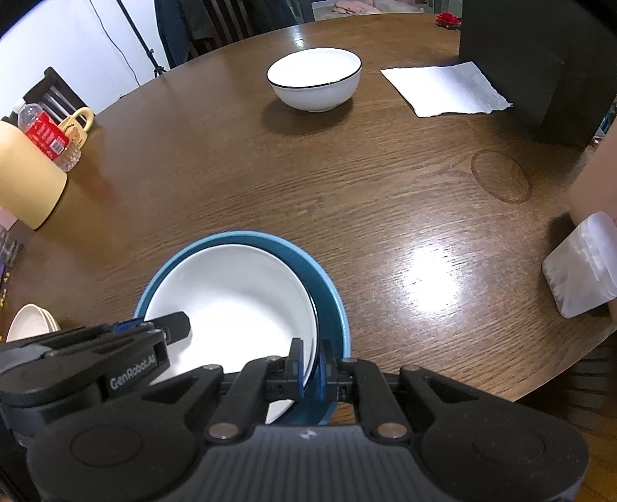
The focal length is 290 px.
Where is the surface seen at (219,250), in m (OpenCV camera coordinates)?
(-0.051, -0.015, 0.154)

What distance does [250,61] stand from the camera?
418mm

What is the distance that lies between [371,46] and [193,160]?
372 millimetres

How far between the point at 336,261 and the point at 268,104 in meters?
0.26

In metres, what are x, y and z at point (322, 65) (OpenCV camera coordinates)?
(0.016, -0.275, 0.295)

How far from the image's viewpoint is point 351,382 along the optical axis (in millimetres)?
93

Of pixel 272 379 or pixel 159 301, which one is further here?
pixel 159 301

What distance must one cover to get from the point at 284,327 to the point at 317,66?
331mm

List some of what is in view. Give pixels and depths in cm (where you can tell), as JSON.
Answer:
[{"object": "white napkin", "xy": [443, 89], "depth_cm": 30.4}, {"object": "blue bowl", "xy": [328, 297], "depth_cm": 14.2}, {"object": "yellow jug", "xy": [27, 178]}, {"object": "plastic container", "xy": [582, 263]}]

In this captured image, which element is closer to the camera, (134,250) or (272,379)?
(272,379)

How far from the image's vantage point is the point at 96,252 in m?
0.30

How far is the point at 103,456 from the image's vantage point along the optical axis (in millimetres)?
36

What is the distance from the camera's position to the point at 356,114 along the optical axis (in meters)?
0.30

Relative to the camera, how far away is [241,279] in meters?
0.16

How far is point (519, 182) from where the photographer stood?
23.6 centimetres

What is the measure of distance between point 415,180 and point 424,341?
155 millimetres

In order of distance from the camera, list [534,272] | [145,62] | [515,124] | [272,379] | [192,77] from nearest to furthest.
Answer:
1. [272,379]
2. [534,272]
3. [515,124]
4. [192,77]
5. [145,62]

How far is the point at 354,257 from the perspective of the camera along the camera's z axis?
237mm
